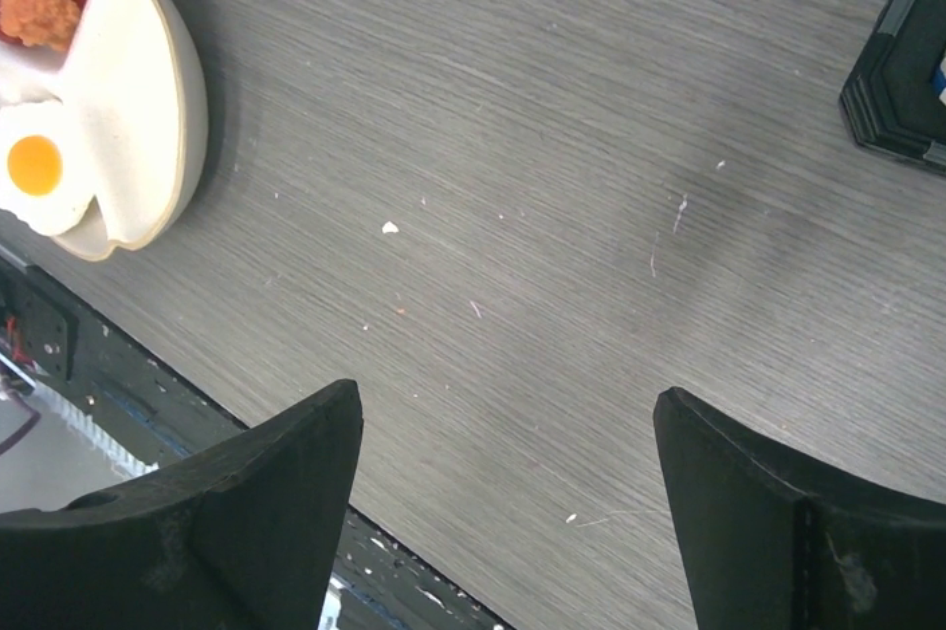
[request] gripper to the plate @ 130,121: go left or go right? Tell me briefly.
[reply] To grasp the plate @ 130,121, the jaws have to slide left.
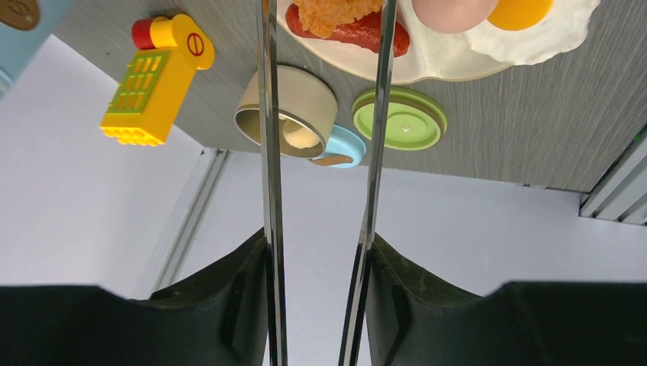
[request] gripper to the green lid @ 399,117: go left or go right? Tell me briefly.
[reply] To grasp the green lid @ 399,117, the jaws have to slide right.
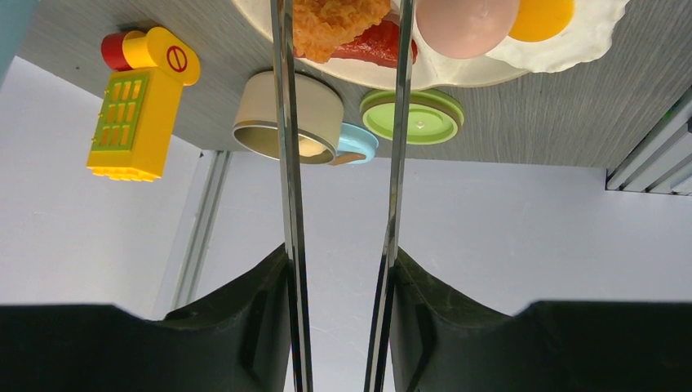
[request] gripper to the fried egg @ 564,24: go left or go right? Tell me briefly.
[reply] To grasp the fried egg @ 564,24, the jaws have to slide right.
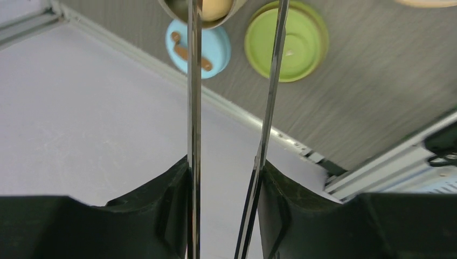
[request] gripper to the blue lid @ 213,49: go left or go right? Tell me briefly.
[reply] To grasp the blue lid @ 213,49, the jaws have to slide left.
